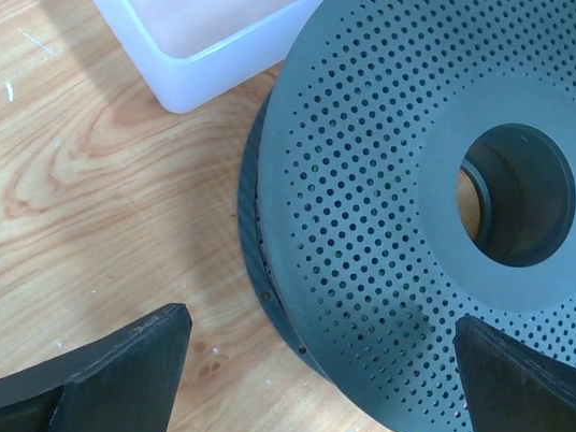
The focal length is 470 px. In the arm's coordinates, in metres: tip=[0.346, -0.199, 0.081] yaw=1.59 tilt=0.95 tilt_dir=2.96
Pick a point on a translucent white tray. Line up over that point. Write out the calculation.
Translucent white tray: pixel (215, 54)
Going straight down, the gripper lands at: (319, 319)
Gap right in the image ~ -0.034 m
Gap up in the image ~ 0.092 m
Image right, in the arm's axes = (cos(yaw), sin(yaw)) = (cos(1.59), sin(1.59)) = (-0.019, 1.000)
Image up, in the arm's axes = (-sin(yaw), cos(yaw)) = (-1.000, -0.019)
Move = gap right * image right + gap up * image up = -0.034 * (-0.019, 1.000) + 0.092 * (-1.000, -0.019) = (-0.091, -0.036) m
Target = tip + move = (0.346, -0.199) + (-0.091, -0.036) = (0.255, -0.235) m
Distance to move = sqrt((-0.091)**2 + (-0.036)**2) = 0.098 m
Already lined up (within 0.02 m)? 0.098 >= 0.02, so no
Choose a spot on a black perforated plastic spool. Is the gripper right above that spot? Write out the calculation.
Black perforated plastic spool: pixel (411, 74)
Going straight down, the gripper lands at: (319, 319)
Gap right in the image ~ 0.032 m
Gap up in the image ~ 0.085 m
Image right, in the arm's axes = (cos(yaw), sin(yaw)) = (cos(1.59), sin(1.59)) = (-0.019, 1.000)
Image up, in the arm's axes = (-sin(yaw), cos(yaw)) = (-1.000, -0.019)
Move = gap right * image right + gap up * image up = 0.032 * (-0.019, 1.000) + 0.085 * (-1.000, -0.019) = (-0.086, 0.030) m
Target = tip + move = (0.346, -0.199) + (-0.086, 0.030) = (0.260, -0.169) m
Distance to move = sqrt((-0.086)**2 + 0.030**2) = 0.091 m
Lined up (within 0.02 m)? 0.091 >= 0.02, so no
